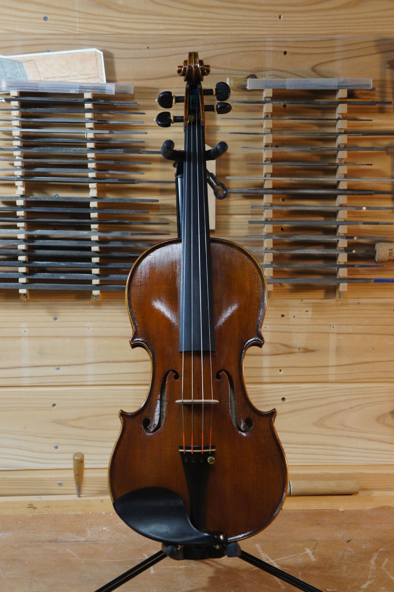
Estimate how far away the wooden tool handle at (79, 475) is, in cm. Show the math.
Opposite edges: (79, 452), (78, 497)
True span ≈ 6.3 cm
Span in the image = √((79 - 78)² + (497 - 452)²) = 45 px
Focal length ≈ 1350 px
Depth = focal length · true span / span in the image = 1350 · 6.3 / 45 = 189.0 cm
